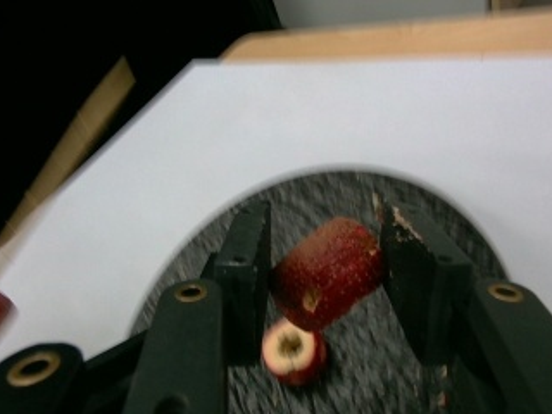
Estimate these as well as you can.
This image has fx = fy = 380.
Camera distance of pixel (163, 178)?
Around 38.8 centimeters.
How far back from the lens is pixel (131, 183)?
Pixel (131, 183) sits about 41.1 centimeters away.
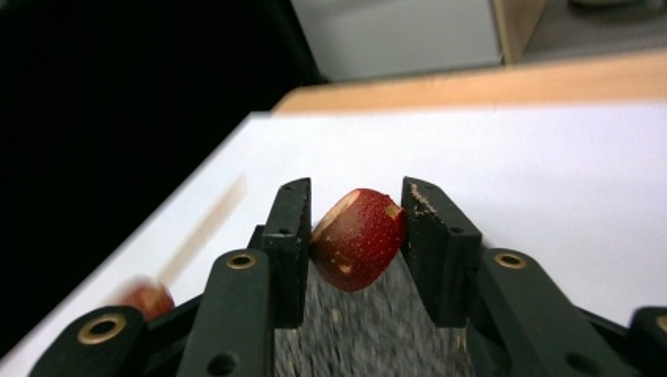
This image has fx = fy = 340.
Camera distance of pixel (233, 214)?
Around 40.1 centimeters.
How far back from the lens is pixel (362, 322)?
Pixel (362, 322) sits about 21.6 centimeters away.
